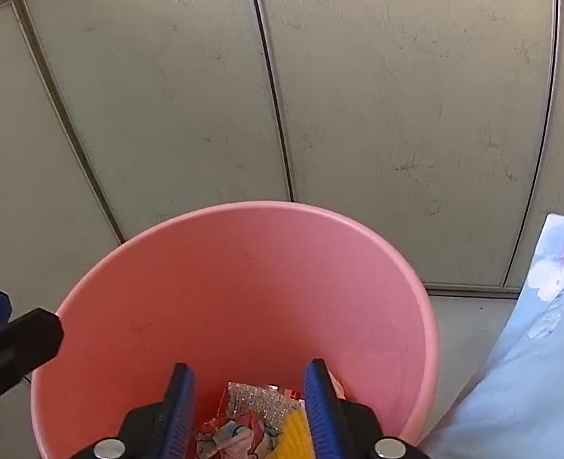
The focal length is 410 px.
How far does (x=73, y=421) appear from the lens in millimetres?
194

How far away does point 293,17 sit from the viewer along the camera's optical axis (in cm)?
47.8

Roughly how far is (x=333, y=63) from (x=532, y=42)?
277mm

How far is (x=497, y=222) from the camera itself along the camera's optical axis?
0.61 m

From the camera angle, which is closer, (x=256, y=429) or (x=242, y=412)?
(x=256, y=429)

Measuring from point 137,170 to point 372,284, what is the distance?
567mm

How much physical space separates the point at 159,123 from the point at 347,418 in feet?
2.01

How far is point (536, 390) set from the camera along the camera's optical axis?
156mm

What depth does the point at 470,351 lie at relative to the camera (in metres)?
0.66

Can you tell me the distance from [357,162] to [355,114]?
8.1cm

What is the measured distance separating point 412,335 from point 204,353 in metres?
0.20

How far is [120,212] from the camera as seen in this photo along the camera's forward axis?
77.4 cm

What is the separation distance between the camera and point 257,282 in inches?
12.20

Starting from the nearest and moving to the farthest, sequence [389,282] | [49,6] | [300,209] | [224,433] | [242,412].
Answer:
1. [389,282]
2. [300,209]
3. [224,433]
4. [242,412]
5. [49,6]

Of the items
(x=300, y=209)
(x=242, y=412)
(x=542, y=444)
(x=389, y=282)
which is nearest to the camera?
(x=542, y=444)

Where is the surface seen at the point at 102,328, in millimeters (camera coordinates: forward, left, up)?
(250, 122, -66)

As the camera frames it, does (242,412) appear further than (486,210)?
No

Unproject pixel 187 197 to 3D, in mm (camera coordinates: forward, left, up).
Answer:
(719, 169, 58)

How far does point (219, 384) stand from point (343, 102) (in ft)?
1.32

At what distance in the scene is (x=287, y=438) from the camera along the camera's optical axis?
0.28 m

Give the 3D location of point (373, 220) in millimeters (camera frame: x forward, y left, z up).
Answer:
(675, -154, 16)

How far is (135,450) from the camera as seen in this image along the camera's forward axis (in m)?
0.07

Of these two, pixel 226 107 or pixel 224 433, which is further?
pixel 226 107
